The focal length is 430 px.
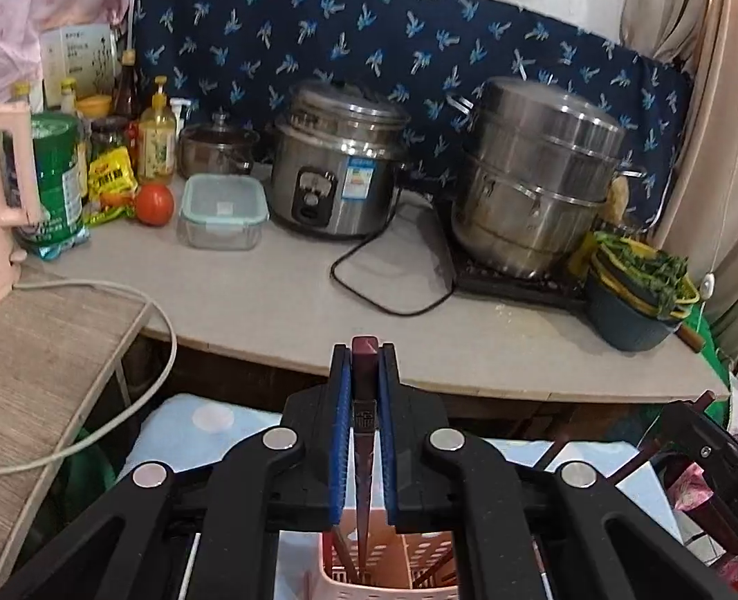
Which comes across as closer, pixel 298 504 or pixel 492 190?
pixel 298 504

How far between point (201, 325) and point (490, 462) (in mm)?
517

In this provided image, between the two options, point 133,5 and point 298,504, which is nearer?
point 298,504

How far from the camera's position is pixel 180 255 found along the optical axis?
642 mm

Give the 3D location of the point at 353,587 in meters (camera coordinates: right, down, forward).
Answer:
(-0.009, 0.181, 0.221)

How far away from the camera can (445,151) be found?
39.13 inches

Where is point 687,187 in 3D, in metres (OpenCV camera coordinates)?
(0.830, -0.259, 0.849)

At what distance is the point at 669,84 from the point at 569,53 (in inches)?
12.42

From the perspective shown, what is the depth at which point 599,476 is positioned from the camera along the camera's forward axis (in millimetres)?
68

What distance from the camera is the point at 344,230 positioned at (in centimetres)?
76.2

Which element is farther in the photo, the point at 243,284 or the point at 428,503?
the point at 243,284

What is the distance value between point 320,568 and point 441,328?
45.9 cm

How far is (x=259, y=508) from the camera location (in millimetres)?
65

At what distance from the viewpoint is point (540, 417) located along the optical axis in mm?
816

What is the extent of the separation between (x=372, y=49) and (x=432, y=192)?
40.3 cm

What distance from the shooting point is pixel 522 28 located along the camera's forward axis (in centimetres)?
77.4

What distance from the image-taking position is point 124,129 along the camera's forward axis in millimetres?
687

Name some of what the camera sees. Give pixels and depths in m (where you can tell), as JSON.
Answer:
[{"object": "grey counter", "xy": [293, 302], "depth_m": 0.617}, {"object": "stacked steel steamer pot", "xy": [538, 178], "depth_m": 0.614}, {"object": "dark red chopstick", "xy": [363, 479]}, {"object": "steel rice cooker", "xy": [339, 169], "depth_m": 0.688}]
